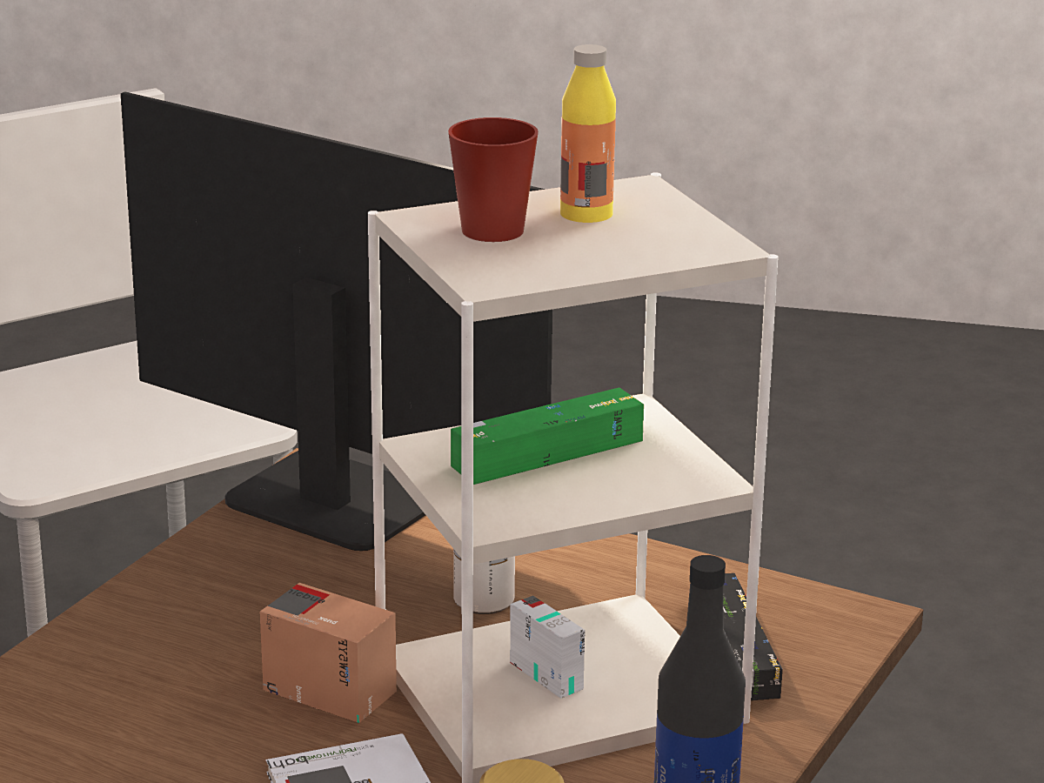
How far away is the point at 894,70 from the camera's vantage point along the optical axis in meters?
4.547

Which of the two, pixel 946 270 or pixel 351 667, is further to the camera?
pixel 946 270

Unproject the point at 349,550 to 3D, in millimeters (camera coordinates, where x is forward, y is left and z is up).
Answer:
(2568, 195, -179)

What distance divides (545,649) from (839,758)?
113.8cm

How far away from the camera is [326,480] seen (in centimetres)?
262.7

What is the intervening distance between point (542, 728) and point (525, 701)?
0.051m

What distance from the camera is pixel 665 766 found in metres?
1.992

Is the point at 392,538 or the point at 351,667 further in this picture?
the point at 392,538

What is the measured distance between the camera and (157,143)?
8.615ft

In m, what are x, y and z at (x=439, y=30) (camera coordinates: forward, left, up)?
(4.710, 0.170, 0.749)

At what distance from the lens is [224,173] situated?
2.584 meters

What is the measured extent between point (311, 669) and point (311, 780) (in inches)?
5.98

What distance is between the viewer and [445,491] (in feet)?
7.039

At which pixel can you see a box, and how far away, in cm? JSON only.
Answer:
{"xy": [547, 646], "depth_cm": 225.4}

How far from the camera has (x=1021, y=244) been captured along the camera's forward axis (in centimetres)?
464.1

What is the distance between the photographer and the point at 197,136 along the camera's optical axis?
258.7 cm

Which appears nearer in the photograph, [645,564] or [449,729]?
[449,729]

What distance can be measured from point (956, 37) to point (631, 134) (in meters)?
0.691
